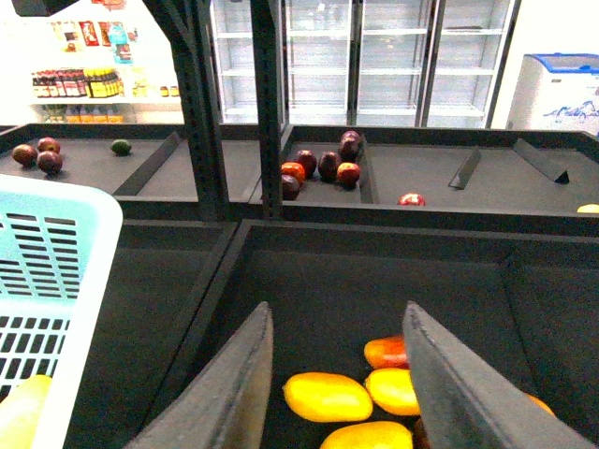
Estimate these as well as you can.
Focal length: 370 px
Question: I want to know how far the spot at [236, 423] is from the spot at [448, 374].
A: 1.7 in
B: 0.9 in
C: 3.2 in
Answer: A

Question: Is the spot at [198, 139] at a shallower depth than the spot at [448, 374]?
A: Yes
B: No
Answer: B

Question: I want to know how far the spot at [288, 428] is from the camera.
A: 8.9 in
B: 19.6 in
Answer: B

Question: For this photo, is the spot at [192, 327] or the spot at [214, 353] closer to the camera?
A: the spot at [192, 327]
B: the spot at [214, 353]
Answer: B

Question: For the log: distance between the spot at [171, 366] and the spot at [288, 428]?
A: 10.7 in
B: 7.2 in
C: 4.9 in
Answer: B

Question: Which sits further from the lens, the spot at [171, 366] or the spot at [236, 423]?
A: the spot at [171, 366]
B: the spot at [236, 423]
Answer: A

